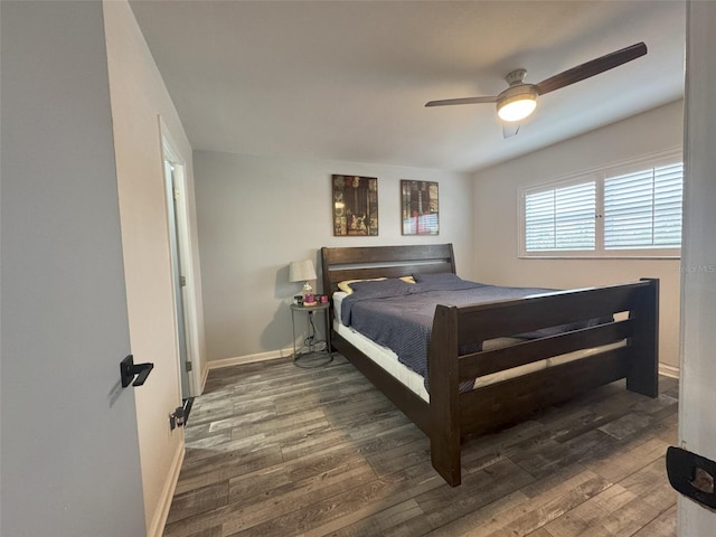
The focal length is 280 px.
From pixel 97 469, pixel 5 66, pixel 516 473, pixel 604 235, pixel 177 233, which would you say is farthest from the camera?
pixel 604 235

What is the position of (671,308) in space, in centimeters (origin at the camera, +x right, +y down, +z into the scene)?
(283, 36, 255)

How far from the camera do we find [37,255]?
0.52 m

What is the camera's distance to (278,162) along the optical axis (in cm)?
341

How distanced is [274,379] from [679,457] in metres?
2.92

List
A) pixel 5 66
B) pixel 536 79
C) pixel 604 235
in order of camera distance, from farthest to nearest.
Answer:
1. pixel 604 235
2. pixel 536 79
3. pixel 5 66

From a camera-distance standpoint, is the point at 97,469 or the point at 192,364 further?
the point at 192,364

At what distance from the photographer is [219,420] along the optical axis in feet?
7.18

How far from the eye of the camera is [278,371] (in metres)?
3.04

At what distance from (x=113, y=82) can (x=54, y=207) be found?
2.97 ft

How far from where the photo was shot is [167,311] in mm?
1696

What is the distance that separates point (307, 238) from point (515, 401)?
107 inches

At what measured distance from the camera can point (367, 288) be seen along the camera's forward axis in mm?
3248

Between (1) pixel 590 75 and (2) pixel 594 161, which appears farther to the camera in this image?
(2) pixel 594 161

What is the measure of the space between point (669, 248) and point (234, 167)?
14.3 feet

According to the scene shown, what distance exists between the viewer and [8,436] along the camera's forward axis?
1.40 feet

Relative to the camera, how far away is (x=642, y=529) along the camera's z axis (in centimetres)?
124

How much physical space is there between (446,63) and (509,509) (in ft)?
8.22

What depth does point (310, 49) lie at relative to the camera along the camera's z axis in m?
1.65

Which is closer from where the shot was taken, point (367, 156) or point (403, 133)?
point (403, 133)

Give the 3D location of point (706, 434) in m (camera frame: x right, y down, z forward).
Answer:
(0.45, 0.21, 0.36)

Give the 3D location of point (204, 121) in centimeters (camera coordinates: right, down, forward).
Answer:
(-135, -129, 247)

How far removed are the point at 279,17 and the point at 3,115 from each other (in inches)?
55.2
